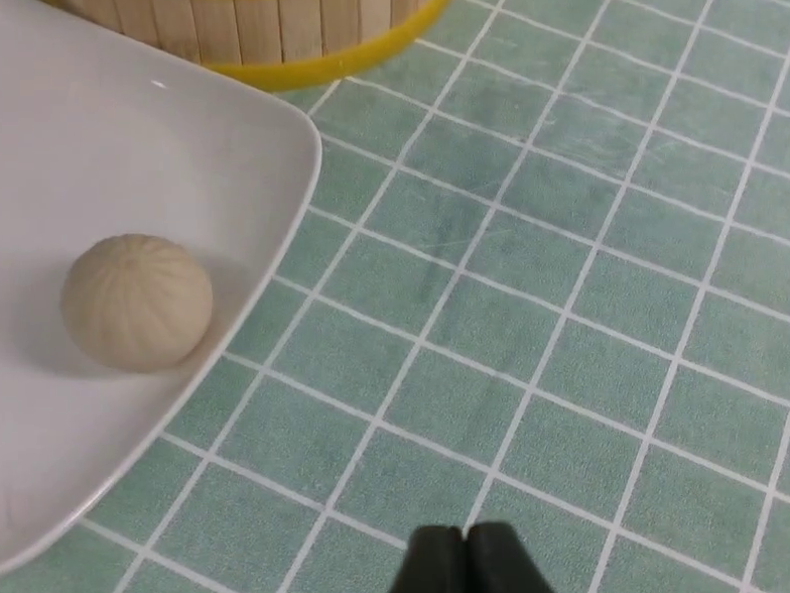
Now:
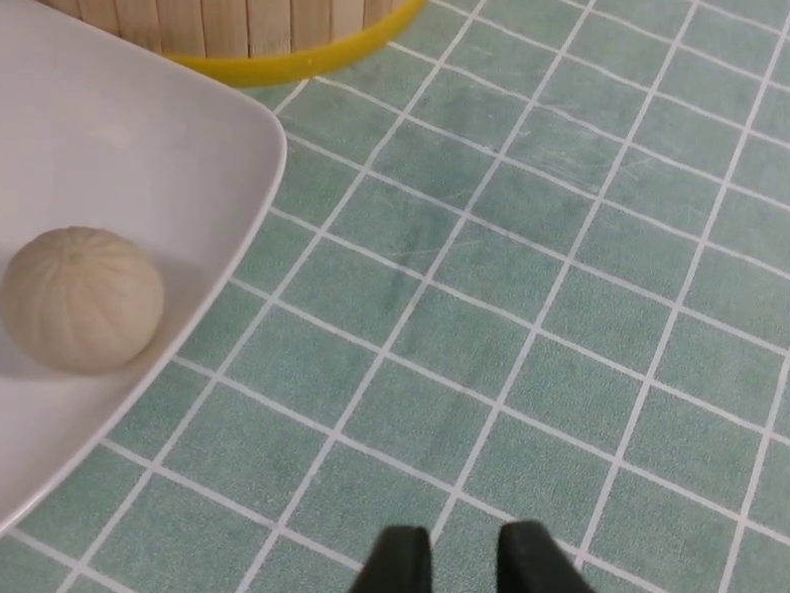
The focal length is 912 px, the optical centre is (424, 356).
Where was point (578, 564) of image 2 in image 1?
[612, 538]
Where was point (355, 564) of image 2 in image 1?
[399, 543]
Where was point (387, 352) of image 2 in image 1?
[423, 341]
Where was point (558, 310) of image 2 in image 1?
[587, 294]
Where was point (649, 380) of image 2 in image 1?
[677, 359]
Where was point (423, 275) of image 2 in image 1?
[456, 266]
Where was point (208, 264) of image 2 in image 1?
[252, 264]
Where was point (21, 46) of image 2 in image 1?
[67, 62]
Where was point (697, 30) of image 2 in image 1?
[720, 11]
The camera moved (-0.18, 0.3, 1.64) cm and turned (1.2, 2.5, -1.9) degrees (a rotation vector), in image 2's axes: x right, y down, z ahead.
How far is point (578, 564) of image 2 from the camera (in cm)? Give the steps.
Match in image 1: (612, 538)
Lens distortion: small
With the camera's turn undone = (612, 538) rotated by (-1.2, -2.5, 1.9) degrees = (565, 562)
Parallax in x = 565 - 578 = -13 px
Pixels from centre = 565 - 424 = 141 px
Depth = (focal length * move right - pixels from centre * move ahead) / parallax = (912 * (-0.18) - 141 * 1.64) / (-13) = (-164.16 - 231.24) / (-13) = -395.4 / (-13) = 30.4 cm
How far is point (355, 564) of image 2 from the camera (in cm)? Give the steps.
Match in image 1: (399, 543)
Lens distortion: small
With the camera's turn undone = (399, 543) rotated by (-1.2, -2.5, 1.9) degrees = (352, 562)
Parallax in x = 352 - 355 = -3 px, too small to triangulate
Depth by eye ≈ 30.3 cm
